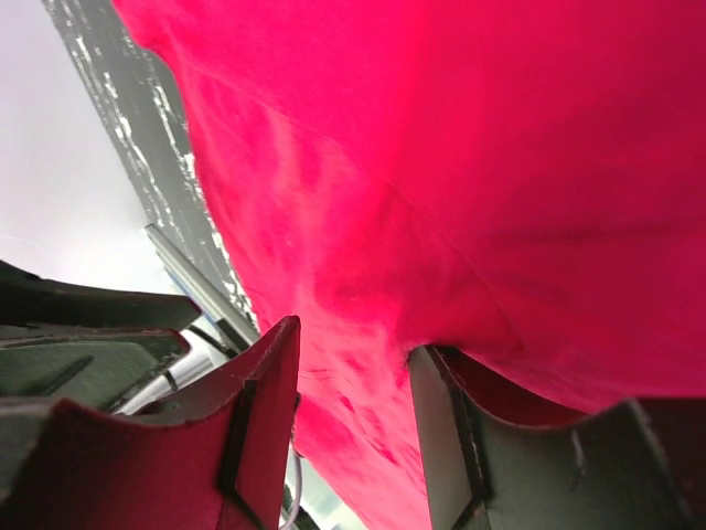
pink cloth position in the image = column 463, row 144
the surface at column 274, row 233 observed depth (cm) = 19.2
